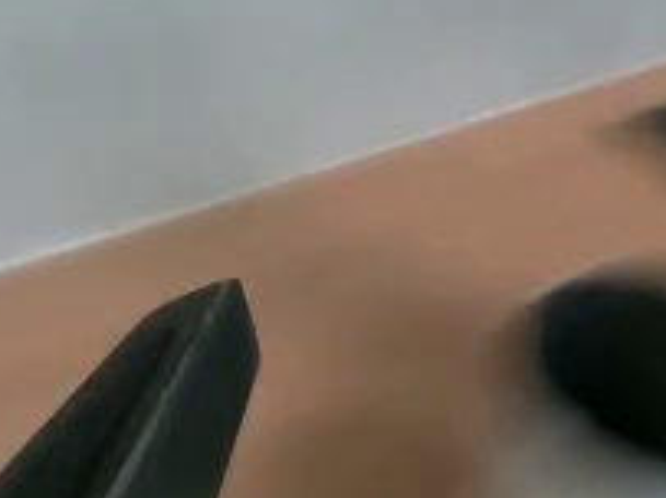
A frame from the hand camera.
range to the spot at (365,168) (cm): 93.5
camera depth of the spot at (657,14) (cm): 107.6
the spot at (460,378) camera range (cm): 72.1
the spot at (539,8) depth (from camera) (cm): 100.6
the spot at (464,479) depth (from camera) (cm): 64.3
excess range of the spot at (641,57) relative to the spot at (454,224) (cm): 22.7
